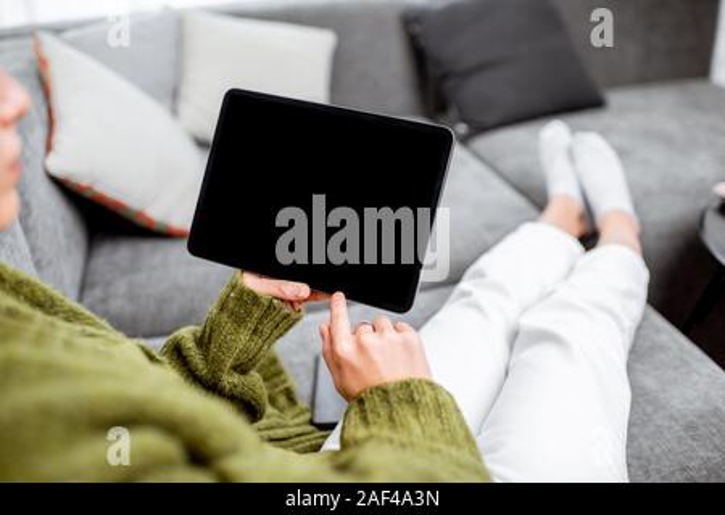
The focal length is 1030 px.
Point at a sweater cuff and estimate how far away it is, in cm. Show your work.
Location: (408, 417)
Edge pixels: (347, 411), (464, 422)
Size in pixels = √((464 − 347)² + (422 − 411)²) = 118 px
True size ≈ 13.0 cm
Depth = focal length × true size / size in pixels = 1030 × 13.0 / 118 = 113.5 cm
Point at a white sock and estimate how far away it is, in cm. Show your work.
Location: (601, 174)
Edge pixels: (582, 132), (635, 218)
Size in pixels = √((635 − 582)² + (218 − 132)²) = 101 px
True size ≈ 18.0 cm
Depth = focal length × true size / size in pixels = 1030 × 18.0 / 101 = 183.6 cm
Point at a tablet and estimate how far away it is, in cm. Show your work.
Location: (321, 197)
Edge pixels: (205, 174), (434, 219)
Size in pixels = √((434 − 205)² + (219 − 174)²) = 233 px
True size ≈ 30.3 cm
Depth = focal length × true size / size in pixels = 1030 × 30.3 / 233 = 133.9 cm
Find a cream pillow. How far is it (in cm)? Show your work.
Location: (116, 142)
Edge pixels: (36, 37), (189, 226)
Size in pixels = √((189 − 36)² + (226 − 37)²) = 243 px
True size ≈ 40.9 cm
Depth = focal length × true size / size in pixels = 1030 × 40.9 / 243 = 173.4 cm
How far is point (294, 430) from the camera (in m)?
1.368
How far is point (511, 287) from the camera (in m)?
1.496
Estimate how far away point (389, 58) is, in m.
2.271
